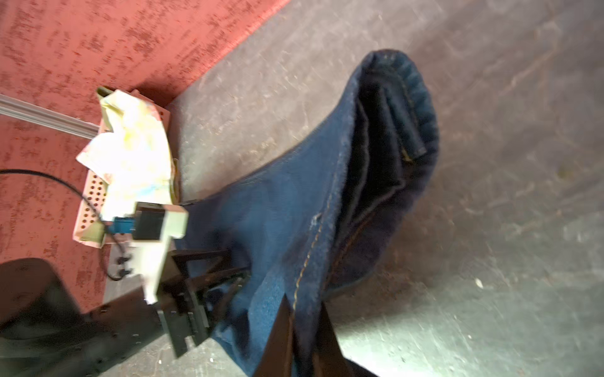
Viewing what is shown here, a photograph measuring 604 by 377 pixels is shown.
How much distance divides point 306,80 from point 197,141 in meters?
0.279

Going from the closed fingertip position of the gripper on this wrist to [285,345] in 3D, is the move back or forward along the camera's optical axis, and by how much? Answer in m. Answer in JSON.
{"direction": "back", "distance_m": 0.029}

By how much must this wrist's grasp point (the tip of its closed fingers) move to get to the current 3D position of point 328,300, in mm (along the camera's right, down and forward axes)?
(35, 71, 140)

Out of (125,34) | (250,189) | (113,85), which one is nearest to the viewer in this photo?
(250,189)

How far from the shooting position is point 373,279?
21.7 centimetres

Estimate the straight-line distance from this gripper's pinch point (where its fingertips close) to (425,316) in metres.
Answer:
0.159

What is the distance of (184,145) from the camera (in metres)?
0.490

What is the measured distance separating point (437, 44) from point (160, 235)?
1.135 ft

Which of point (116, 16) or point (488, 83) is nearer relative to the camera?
point (488, 83)

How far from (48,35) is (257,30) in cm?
41.2

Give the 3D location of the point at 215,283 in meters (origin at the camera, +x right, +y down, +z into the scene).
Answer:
(-0.095, 0.109, 0.245)

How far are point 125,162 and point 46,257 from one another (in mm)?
391

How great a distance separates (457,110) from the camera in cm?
20.4

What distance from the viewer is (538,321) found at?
0.152m

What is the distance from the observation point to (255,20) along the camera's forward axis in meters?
0.428

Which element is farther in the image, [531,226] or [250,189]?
[250,189]

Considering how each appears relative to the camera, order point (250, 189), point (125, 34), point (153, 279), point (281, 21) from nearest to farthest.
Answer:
point (153, 279) < point (250, 189) < point (281, 21) < point (125, 34)

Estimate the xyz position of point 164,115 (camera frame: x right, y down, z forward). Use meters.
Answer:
(-0.343, -0.162, 0.546)

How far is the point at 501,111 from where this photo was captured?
18.6 centimetres

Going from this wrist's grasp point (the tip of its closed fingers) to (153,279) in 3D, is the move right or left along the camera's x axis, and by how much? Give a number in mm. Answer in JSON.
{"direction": "left", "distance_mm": 148}

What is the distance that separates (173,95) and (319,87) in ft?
1.632

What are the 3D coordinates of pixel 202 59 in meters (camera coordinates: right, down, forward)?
(-0.227, -0.274, 0.504)

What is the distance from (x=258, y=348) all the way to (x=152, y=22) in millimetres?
552

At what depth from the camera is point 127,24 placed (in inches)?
16.18

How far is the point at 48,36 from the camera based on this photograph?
419mm

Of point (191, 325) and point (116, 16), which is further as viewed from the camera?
point (116, 16)

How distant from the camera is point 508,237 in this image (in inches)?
6.62
